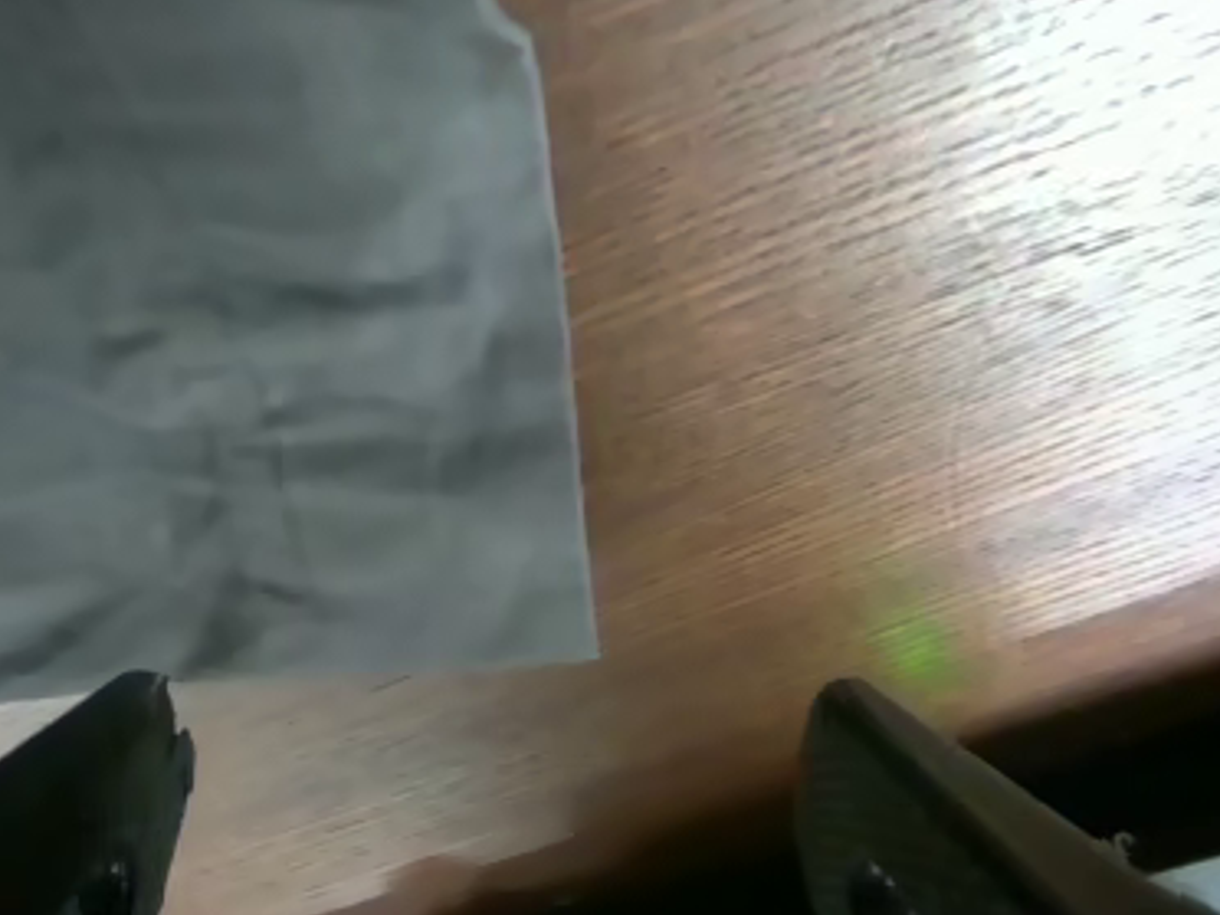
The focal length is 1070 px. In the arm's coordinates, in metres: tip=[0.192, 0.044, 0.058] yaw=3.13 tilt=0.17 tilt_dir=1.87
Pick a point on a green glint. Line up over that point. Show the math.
Green glint: at (900, 637)
Spot straight below the gripper: (466, 305)
Gap right in the image: about 0.081 m
Gap up in the image: about -0.076 m
Image right, in the arm's axes = (cos(yaw), sin(yaw)) = (cos(3.13), sin(3.13)) = (-1.000, 0.012)
Image up, in the arm's axes = (-sin(yaw), cos(yaw)) = (-0.012, -1.000)
Move = gap right * image right + gap up * image up = 0.081 * (-1.000, 0.012) + (-0.076) * (-0.012, -1.000) = (-0.080, 0.077) m
Target = tip + move = (0.192, 0.044) + (-0.080, 0.077) = (0.112, 0.121) m
Length of the move = sqrt((-0.080)^2 + 0.077^2) = 0.111 m
Lined up to begin with (within 0.02 m)? 0.111 >= 0.02, so no
